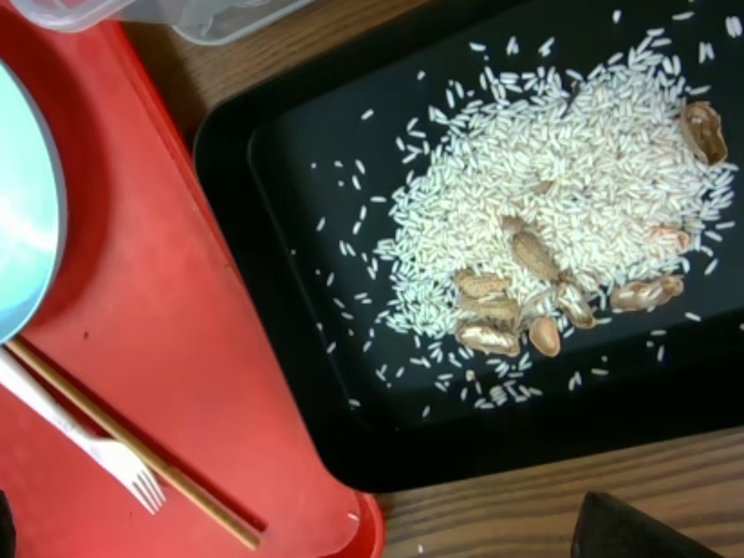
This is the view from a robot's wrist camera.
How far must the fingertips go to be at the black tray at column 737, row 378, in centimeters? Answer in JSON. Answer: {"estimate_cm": 23.8}
